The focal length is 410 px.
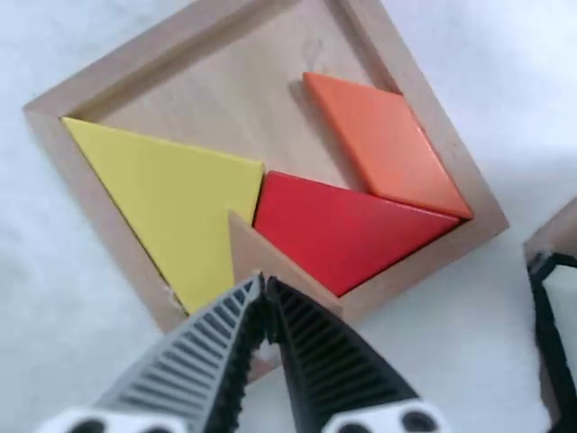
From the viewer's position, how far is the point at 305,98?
0.470 feet

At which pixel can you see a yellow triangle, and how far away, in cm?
[172, 193], 13.6 cm

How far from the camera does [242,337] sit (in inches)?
3.96

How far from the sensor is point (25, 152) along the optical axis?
0.14m

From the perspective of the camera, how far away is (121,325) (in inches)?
5.74

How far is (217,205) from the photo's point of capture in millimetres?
137

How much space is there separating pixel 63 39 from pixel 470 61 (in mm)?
144

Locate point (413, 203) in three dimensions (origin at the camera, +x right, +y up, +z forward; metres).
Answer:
(0.042, 0.005, 0.137)

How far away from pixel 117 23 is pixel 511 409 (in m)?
0.20

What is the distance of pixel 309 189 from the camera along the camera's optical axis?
13.6 centimetres

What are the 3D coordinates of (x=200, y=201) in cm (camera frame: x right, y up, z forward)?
(-3.0, 0.5, 13.7)

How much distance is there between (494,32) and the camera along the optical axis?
0.476ft

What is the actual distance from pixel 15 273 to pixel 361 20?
0.487ft

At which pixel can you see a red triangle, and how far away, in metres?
[347,230], 0.137 metres

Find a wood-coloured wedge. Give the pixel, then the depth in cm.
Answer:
(271, 262), 13.5 cm

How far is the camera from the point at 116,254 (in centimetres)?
13.8

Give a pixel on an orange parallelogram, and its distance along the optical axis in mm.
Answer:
[383, 145], 136 mm
